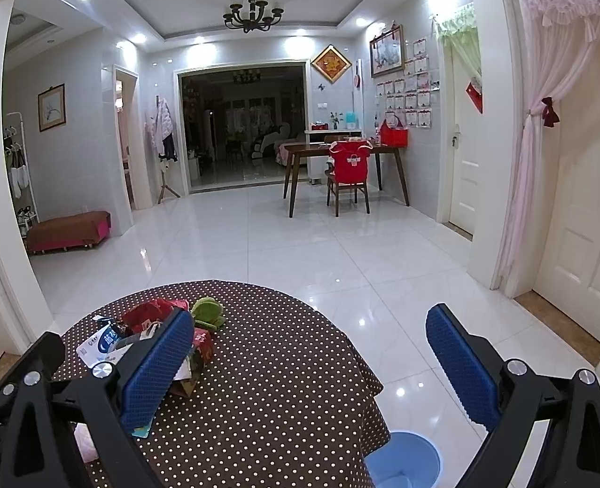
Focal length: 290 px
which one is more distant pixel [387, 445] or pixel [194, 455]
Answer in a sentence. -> Checking pixel [387, 445] against pixel [194, 455], the farther from the camera turns out to be pixel [387, 445].
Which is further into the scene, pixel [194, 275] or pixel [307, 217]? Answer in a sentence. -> Of the two, pixel [194, 275] and pixel [307, 217], the farther is pixel [307, 217].
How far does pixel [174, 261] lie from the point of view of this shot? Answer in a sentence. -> Pixel [174, 261] appears at a camera distance of 2.29 m.
